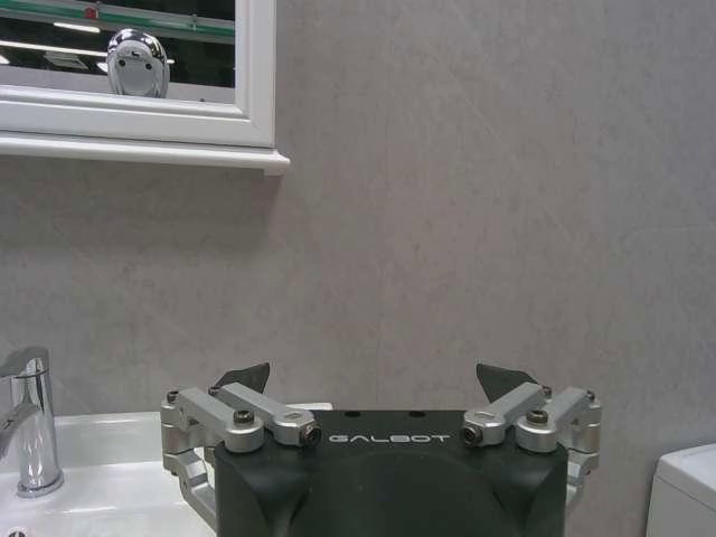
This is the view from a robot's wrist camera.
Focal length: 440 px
Which is nearer in depth, the point at (114, 365) or the point at (500, 242)? The point at (114, 365)
How far into the scene is the point at (330, 307), counting from the camera? About 71.1 cm
What distance is the point at (47, 263) from the camera at? About 61.0 cm
